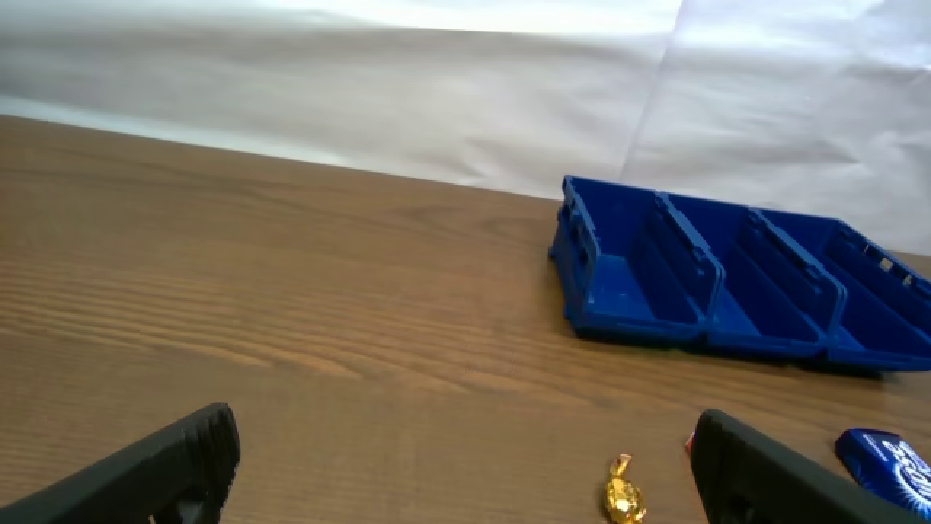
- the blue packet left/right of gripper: right
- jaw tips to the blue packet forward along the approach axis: 14.8 centimeters
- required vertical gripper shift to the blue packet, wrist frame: 16.8 centimeters down
